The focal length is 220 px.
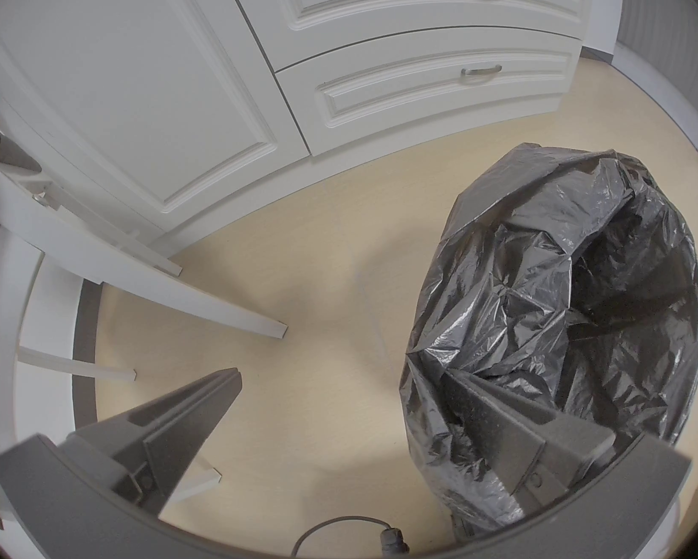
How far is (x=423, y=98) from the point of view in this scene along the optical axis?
34.3 centimetres

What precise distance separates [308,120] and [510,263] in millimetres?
397

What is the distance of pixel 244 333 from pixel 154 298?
26.1 centimetres

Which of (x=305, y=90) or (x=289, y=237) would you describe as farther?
(x=289, y=237)

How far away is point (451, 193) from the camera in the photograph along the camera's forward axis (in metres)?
0.407

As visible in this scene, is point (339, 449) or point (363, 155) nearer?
point (339, 449)

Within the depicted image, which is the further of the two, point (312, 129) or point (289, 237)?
point (289, 237)

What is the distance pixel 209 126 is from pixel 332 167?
271mm

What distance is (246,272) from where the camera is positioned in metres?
0.448

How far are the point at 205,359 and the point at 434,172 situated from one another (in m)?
0.631

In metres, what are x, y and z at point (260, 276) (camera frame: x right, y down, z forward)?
(-0.184, -0.004, 0.436)

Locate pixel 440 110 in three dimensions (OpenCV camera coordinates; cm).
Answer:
(20.1, -36.1, 37.6)

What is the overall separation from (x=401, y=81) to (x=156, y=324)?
31.27 inches

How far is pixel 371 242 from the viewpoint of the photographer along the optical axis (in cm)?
40.9

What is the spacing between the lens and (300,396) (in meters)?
0.338

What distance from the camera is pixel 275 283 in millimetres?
423

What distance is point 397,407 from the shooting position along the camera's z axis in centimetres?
30.4

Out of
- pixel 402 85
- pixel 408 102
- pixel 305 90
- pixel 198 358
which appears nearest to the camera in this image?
pixel 305 90

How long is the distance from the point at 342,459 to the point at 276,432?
119 mm

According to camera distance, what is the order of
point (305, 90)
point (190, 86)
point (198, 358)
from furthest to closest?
point (198, 358)
point (305, 90)
point (190, 86)

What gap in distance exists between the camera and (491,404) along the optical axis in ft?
0.204

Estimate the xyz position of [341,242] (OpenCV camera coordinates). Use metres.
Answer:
(-0.015, -0.072, 0.422)

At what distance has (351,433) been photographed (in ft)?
0.991
